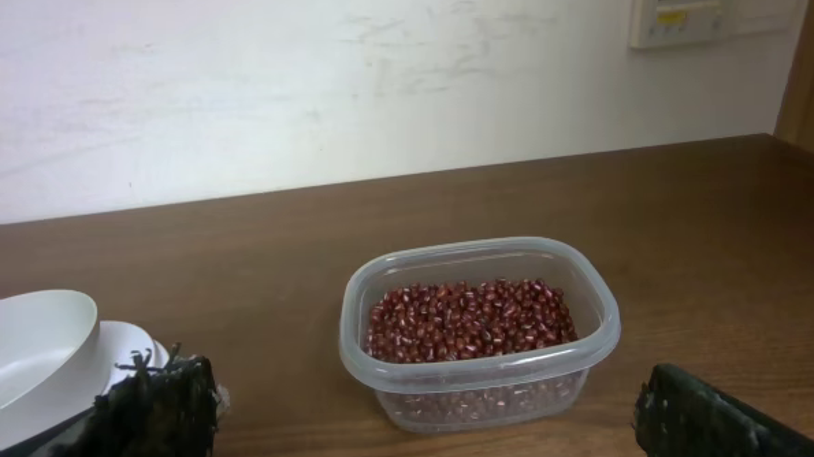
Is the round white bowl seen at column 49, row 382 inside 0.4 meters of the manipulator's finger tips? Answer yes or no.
yes

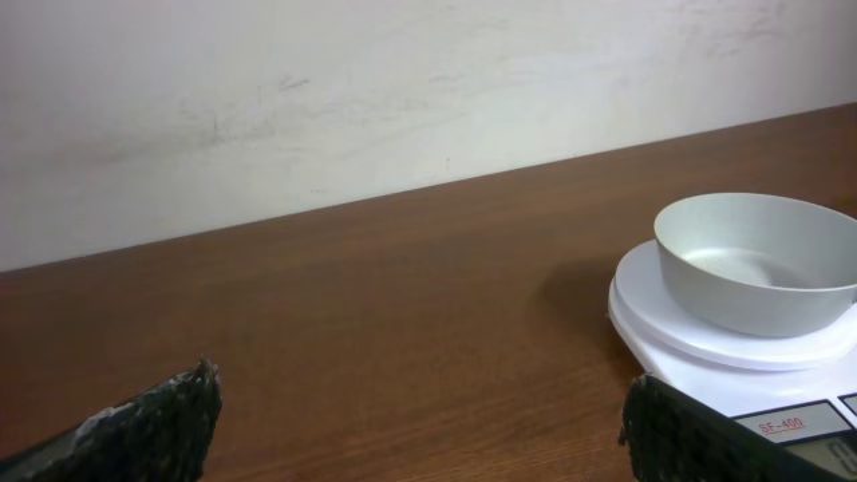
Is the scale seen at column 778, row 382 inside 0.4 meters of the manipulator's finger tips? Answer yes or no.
yes

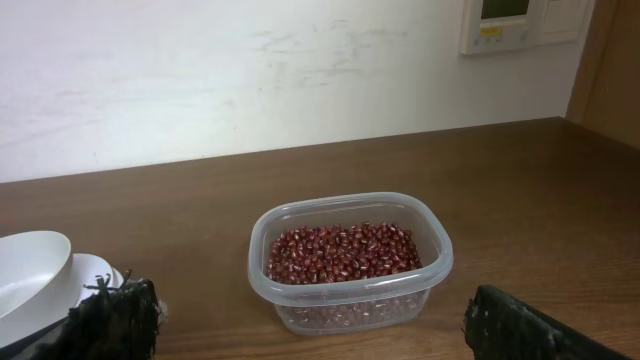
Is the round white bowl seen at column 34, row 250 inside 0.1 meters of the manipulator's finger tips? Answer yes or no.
no

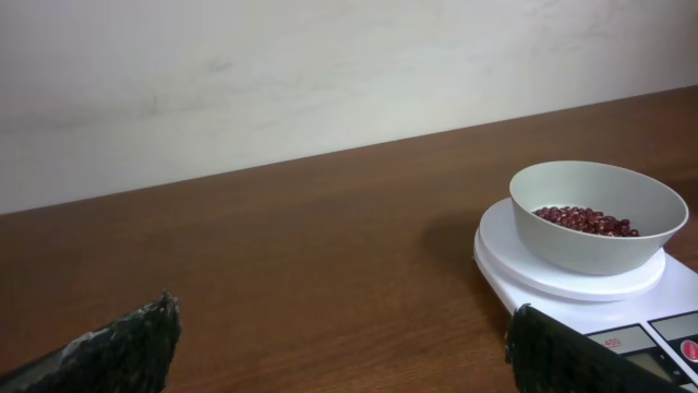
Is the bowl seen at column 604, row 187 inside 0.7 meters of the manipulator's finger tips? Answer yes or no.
yes

